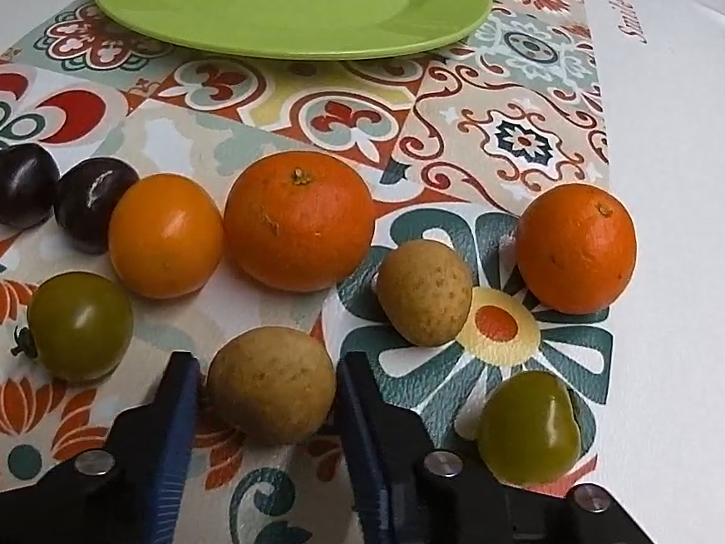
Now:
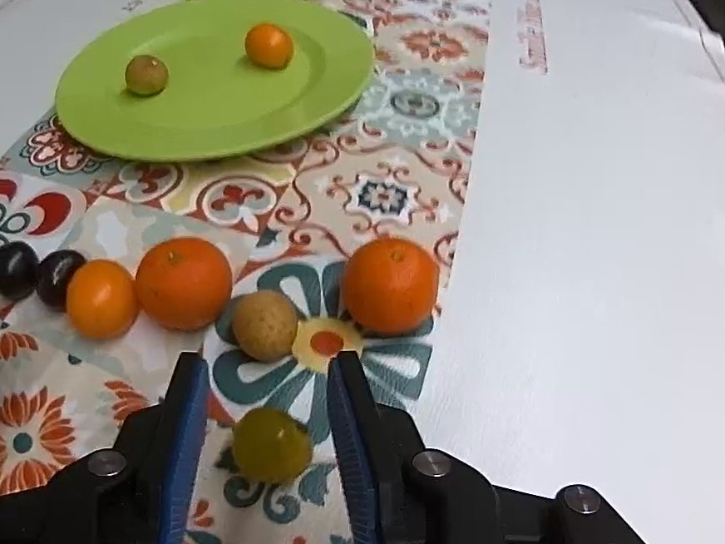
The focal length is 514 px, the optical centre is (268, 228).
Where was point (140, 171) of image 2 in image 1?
[204, 73]
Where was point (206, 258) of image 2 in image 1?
[345, 183]
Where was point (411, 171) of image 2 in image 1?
[546, 118]
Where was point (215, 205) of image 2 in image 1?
[317, 124]
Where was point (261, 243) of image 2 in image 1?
[386, 179]
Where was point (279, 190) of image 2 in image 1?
[399, 116]
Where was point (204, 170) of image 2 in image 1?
[293, 80]
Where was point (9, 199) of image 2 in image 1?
[16, 97]
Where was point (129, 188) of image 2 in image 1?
[190, 92]
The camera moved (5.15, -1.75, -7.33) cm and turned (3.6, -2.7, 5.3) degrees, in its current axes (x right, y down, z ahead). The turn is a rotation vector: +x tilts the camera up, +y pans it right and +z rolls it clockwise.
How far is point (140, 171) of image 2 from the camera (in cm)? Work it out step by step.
Same point in image 1: (204, 73)
Lens distortion: small
Corrected for the turn = (204, 73) rotated by (-3.6, 2.7, -5.3) degrees = (217, 114)
Shift in x = 217 - 140 = 77 px
Pixels from centre = 217 - 268 = -51 px
Depth = (focal length * move right - pixels from centre * move ahead) / shift = (514 * 5.15 - (-51) * (-7.33)) / 77 = (2647.1 - 373.83) / 77 = 2273.27 / 77 = 29.5 cm
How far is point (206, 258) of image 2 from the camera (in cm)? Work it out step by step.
Same point in image 1: (345, 183)
Lens distortion: small
Corrected for the turn = (345, 183) rotated by (-3.6, 2.7, -5.3) degrees = (367, 207)
Shift in x = 367 - 206 = 161 px
Pixels from centre = 367 - 268 = 99 px
Depth = (focal length * move right - pixels from centre * move ahead) / shift = (514 * 5.15 - 99 * (-7.33)) / 161 = (2647.1 - (-725.67)) / 161 = 3372.77 / 161 = 20.9 cm
